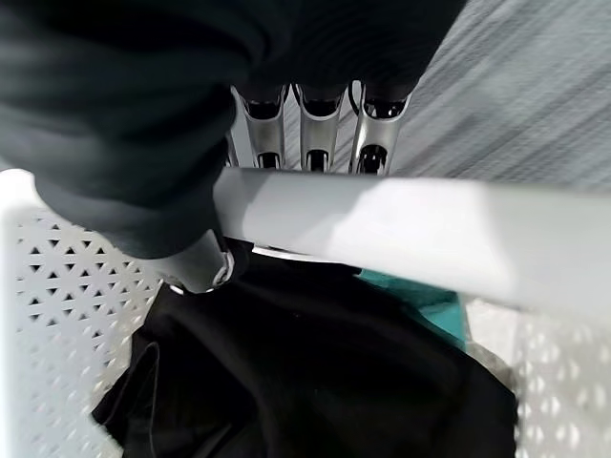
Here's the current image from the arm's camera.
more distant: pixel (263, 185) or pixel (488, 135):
pixel (488, 135)
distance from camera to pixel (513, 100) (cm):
56
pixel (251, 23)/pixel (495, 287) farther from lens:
pixel (495, 287)
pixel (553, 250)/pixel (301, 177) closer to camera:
pixel (553, 250)
